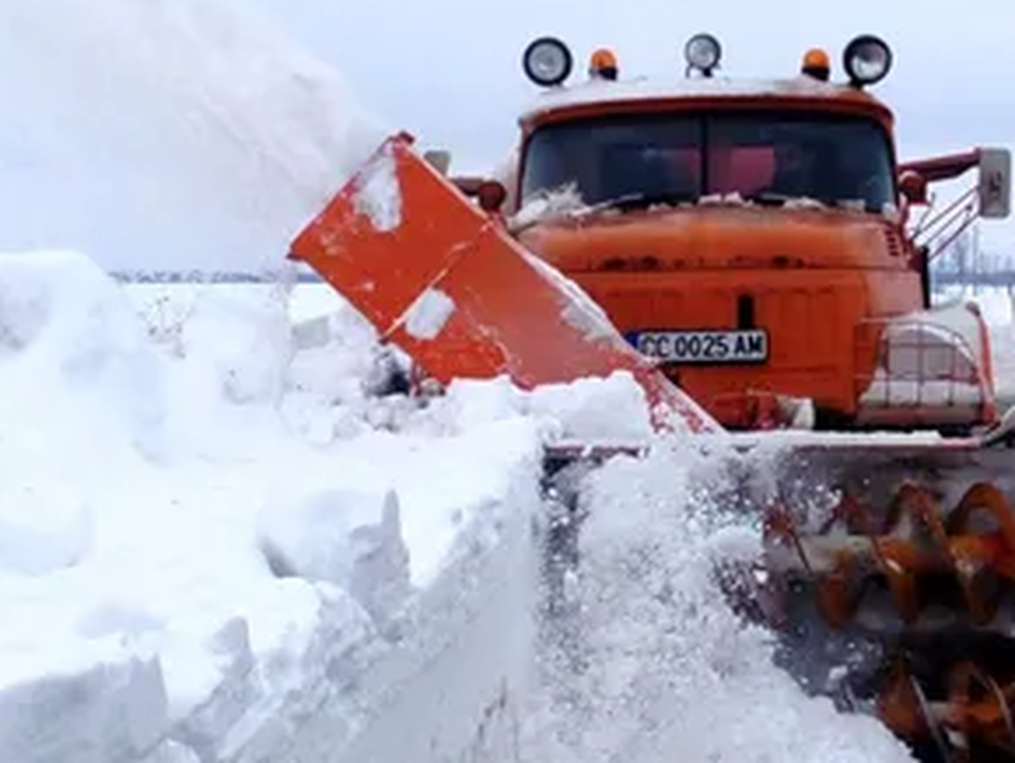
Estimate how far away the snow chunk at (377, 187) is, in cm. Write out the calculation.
Endpoints: (384, 145), (396, 228)
True span ≈ 30.5 cm
Apparent span = √((396 − 384)² + (228 − 145)²) = 84 px
Focal length ≈ 1630 px
Distance = focal length × true span / apparent span = 1630 × 30.5 / 84 = 591.8 cm
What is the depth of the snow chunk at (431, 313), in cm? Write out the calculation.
Endpoints: (445, 293), (411, 336)
True span ≈ 19.5 cm
Apparent span = √((445 − 411)² + (336 − 293)²) = 55 px
Distance = focal length × true span / apparent span = 1630 × 19.5 / 55 = 577.9 cm
